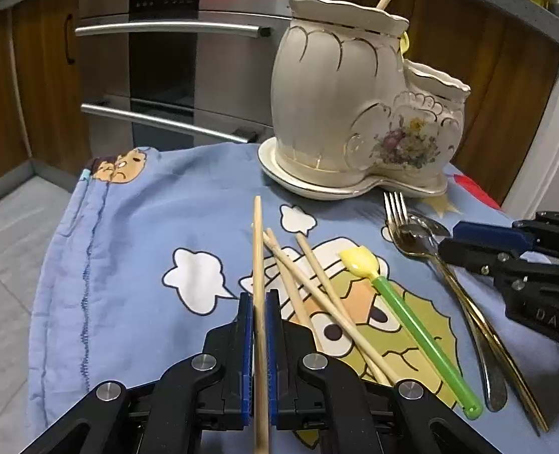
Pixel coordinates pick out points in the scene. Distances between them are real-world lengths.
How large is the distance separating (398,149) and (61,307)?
25.3 centimetres

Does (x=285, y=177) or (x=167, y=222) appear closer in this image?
(x=167, y=222)

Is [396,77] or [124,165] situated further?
[124,165]

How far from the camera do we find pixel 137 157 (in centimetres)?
24.5

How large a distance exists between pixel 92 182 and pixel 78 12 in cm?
69.9

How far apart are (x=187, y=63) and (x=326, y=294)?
560 mm

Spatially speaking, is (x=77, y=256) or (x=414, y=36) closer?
(x=77, y=256)

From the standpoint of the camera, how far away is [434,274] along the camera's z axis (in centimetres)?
20.5

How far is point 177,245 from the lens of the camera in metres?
0.185

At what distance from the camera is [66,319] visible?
0.127 metres

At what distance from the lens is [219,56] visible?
513mm

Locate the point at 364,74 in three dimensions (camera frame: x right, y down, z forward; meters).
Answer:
(0.054, -0.094, 0.169)

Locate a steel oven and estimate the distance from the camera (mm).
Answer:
(171,61), 549 mm

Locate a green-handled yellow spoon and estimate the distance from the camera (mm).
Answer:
[426,337], 156 mm

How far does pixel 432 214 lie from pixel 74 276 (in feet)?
0.947

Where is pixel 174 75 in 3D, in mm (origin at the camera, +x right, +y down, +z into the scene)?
(-218, -320, 567)

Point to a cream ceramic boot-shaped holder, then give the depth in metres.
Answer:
(336, 95), 0.178 metres

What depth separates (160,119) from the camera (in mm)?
602

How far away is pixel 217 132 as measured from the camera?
578 millimetres

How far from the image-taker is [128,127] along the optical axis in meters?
0.693

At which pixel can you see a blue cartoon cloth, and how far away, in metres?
[141, 246], 0.177 metres
